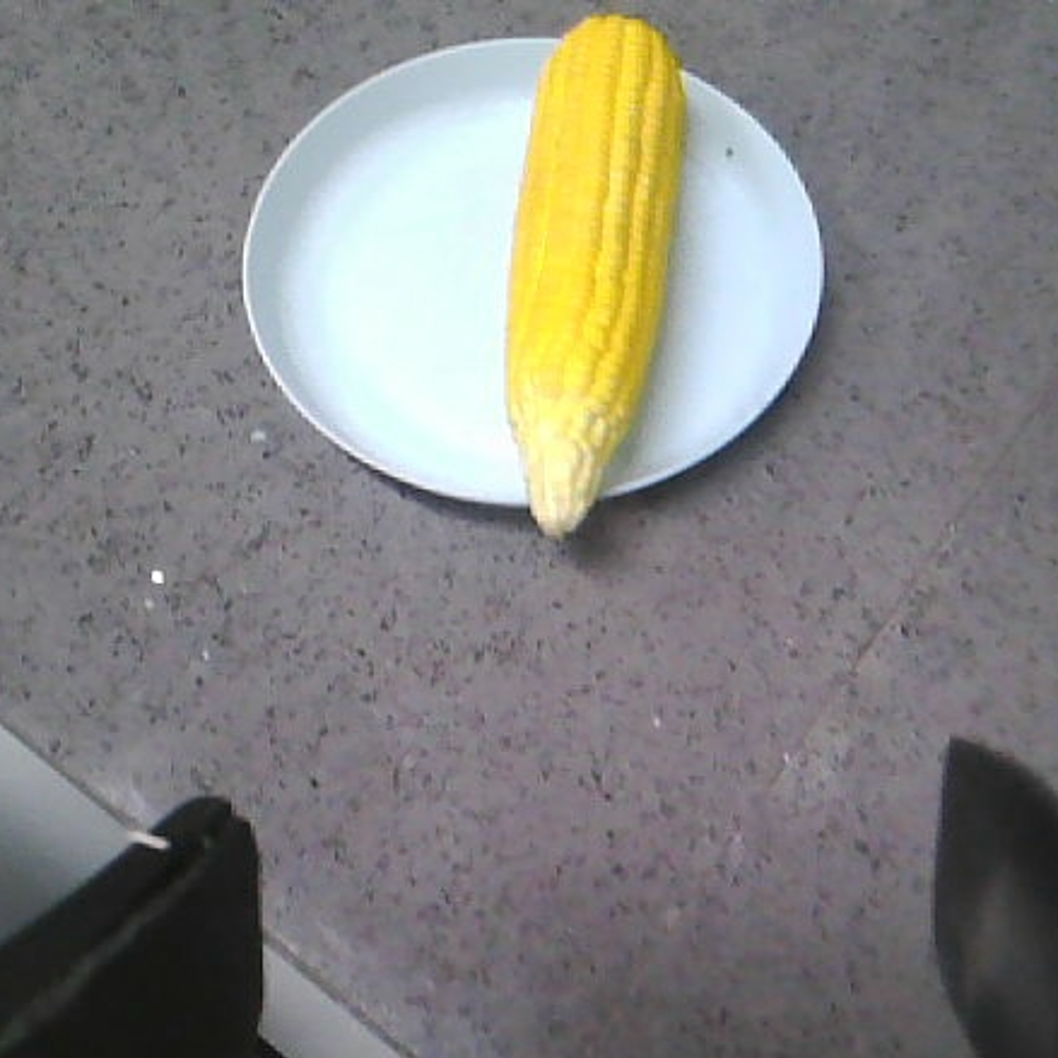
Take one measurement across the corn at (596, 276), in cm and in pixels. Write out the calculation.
True size ≈ 4.5 cm
Endpoints: (512, 266), (663, 285)
Size in pixels = sqrt((663 - 512)^2 + (285 - 266)^2) = 152 px
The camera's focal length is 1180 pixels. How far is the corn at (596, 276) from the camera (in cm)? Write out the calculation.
Distance = focal length * true size / size in pixels = 1180 * 4.5 / 152 = 34.9 cm
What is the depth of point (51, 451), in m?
0.367
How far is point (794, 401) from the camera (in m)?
0.381
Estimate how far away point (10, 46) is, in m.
0.436
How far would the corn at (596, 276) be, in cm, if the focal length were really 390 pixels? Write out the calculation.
Distance = focal length * true size / size in pixels = 390 * 4.5 / 152 = 11.5 cm
